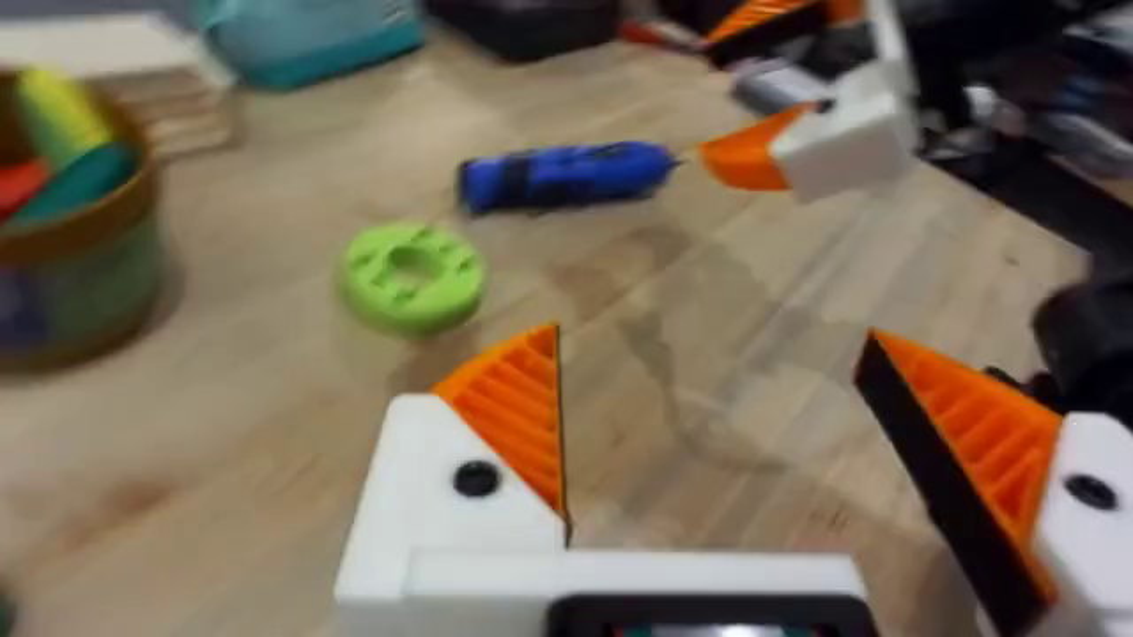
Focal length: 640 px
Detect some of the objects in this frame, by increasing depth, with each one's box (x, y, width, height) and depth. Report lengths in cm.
1. round brown container: [0, 71, 165, 299]; 28.3 cm
2. yellow marker: [16, 69, 97, 104]; 30.1 cm
3. lime green ring: [338, 223, 149, 113]; 42.5 cm
4. teal pouch: [197, 0, 226, 90]; 53.1 cm

